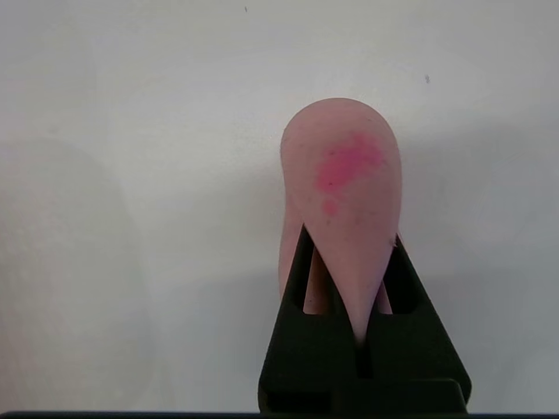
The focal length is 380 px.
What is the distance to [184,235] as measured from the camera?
0.213 m

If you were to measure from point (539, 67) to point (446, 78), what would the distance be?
4.6 cm

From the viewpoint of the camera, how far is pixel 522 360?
0.194 metres

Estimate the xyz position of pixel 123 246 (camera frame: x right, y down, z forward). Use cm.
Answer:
(-8.8, 2.1, 21.8)

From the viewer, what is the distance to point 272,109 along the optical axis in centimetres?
20.0

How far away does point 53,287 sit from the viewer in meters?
0.227

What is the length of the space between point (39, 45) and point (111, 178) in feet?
0.269

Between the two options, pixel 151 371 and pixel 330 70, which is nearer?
pixel 330 70

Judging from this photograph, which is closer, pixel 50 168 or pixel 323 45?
pixel 323 45

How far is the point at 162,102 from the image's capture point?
0.681ft

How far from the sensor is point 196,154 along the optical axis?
0.682 feet

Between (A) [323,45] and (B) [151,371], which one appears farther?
(B) [151,371]

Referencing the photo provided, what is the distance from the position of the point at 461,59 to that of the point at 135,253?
203 millimetres

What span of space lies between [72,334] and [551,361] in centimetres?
27.0

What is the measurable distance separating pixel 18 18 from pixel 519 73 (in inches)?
10.52

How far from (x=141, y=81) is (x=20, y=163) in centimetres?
8.5

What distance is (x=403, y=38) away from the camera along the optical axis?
0.188 meters

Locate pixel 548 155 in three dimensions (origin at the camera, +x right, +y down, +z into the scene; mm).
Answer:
(139, -28, 183)

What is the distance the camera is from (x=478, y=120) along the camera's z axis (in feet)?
0.611

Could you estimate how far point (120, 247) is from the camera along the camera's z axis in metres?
0.218

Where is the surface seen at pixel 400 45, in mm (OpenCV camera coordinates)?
(62, -84, 188)
